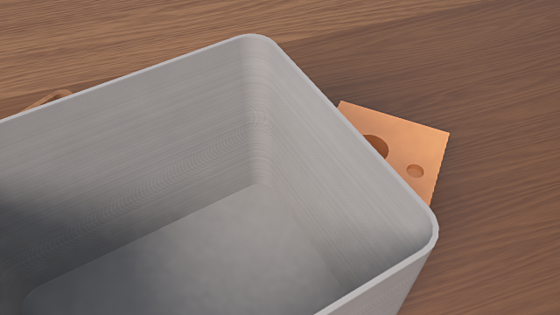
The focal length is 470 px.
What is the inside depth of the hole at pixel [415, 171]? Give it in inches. 0.2 in
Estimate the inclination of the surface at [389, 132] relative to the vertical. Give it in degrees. 90°
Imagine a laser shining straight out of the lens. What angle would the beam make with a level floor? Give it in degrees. 51°
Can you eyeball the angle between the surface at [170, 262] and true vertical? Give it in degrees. 90°
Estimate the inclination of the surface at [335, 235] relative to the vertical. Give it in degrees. 0°
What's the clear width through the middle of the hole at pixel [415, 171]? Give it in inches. 0.5 in
